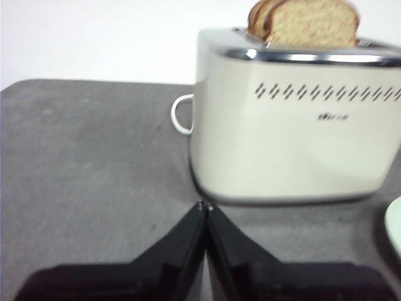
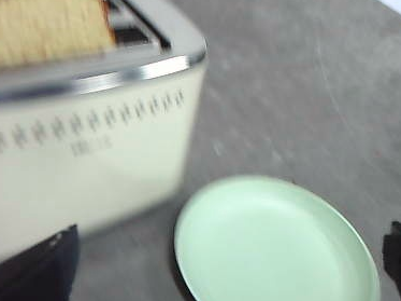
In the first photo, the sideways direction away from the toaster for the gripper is left.
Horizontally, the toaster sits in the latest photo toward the left.
